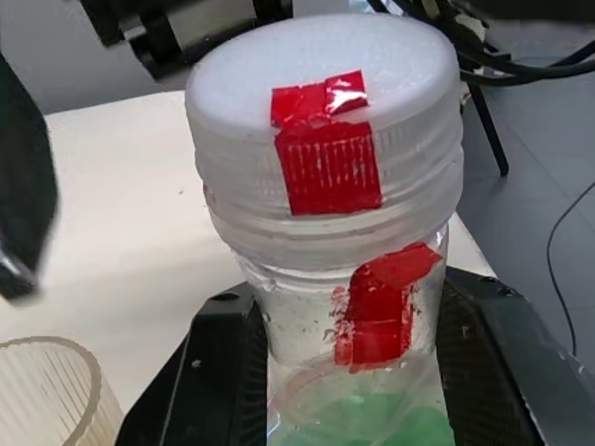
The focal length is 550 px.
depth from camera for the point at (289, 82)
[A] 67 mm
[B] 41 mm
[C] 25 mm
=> A
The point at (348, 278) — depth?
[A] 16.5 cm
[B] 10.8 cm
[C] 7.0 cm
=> C
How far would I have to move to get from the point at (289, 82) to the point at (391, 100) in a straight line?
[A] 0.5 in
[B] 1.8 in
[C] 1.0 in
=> A
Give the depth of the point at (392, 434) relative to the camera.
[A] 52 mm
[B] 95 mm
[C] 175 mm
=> B
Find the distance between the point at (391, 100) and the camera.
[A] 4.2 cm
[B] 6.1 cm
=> B
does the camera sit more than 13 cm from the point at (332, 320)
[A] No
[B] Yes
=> A
